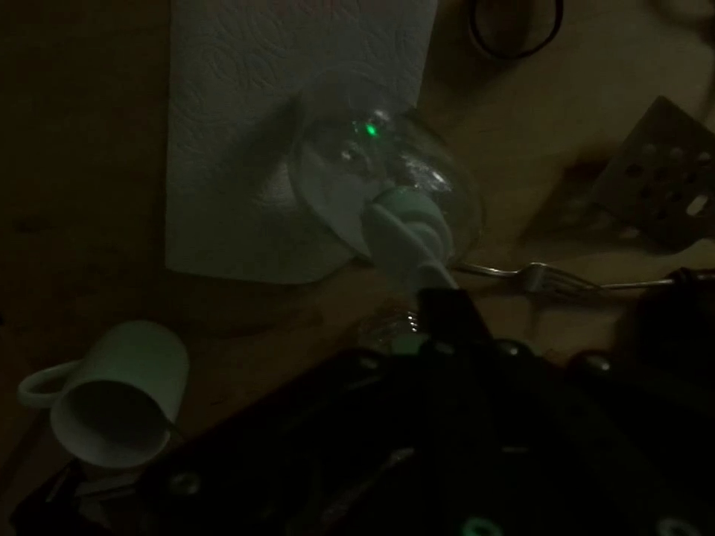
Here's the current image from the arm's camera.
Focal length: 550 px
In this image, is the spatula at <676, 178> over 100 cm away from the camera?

No.

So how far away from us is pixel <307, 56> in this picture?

37.4 cm.

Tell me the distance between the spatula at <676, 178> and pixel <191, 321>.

About 40.8 cm.

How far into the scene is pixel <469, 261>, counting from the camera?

46.0 cm from the camera.

